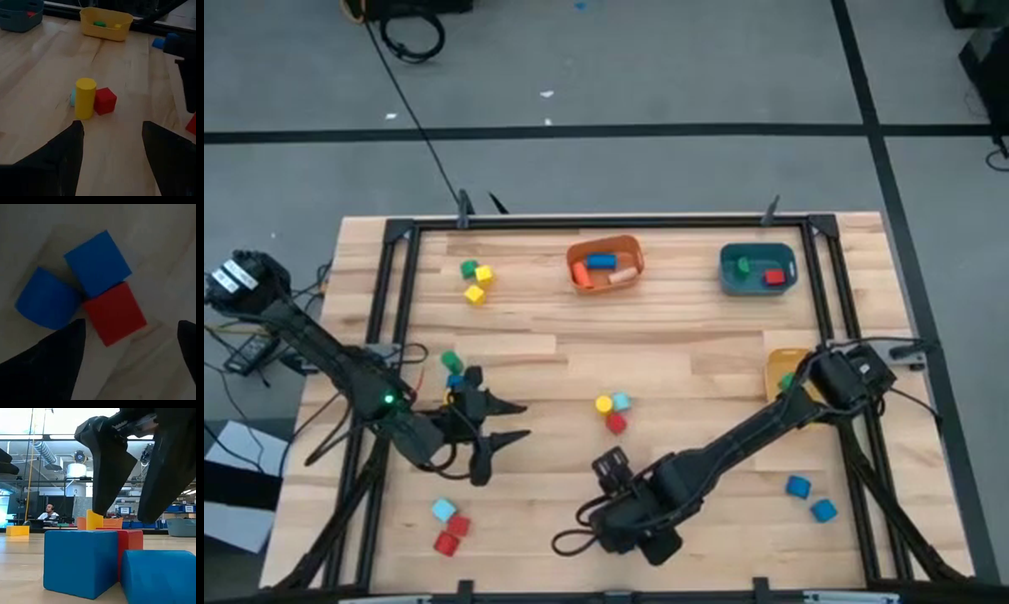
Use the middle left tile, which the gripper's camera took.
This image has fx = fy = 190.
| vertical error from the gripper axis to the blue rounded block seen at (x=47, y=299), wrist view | up by 1.0 centimetres |
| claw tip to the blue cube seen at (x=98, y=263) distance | 4.5 centimetres |
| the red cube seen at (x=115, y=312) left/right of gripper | left |
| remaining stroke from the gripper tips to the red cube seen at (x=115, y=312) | 1.5 centimetres |
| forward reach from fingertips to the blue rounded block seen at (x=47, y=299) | 1.8 centimetres |
